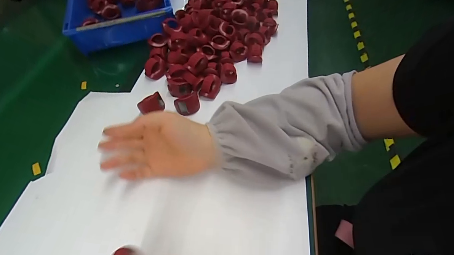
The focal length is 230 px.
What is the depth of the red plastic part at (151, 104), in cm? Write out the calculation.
Opposite edges: (140, 111), (162, 99)
Physical size ≈ 4.2 cm
Size in pixels = √((162 - 140)² + (111 - 99)²) = 25 px
Depth = focal length × physical size / size in pixels = 230 × 4.2 / 25 = 38.6 cm
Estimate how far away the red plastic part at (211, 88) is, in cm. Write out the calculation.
Opposite edges: (214, 74), (207, 98)
Physical size ≈ 4.2 cm
Size in pixels = √((214 - 207)² + (98 - 74)²) = 25 px
Depth = focal length × physical size / size in pixels = 230 × 4.2 / 25 = 38.6 cm
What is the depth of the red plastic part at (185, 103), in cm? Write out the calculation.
Opposite edges: (175, 109), (198, 99)
Physical size ≈ 4.1 cm
Size in pixels = √((198 - 175)² + (109 - 99)²) = 25 px
Depth = focal length × physical size / size in pixels = 230 × 4.1 / 25 = 37.7 cm
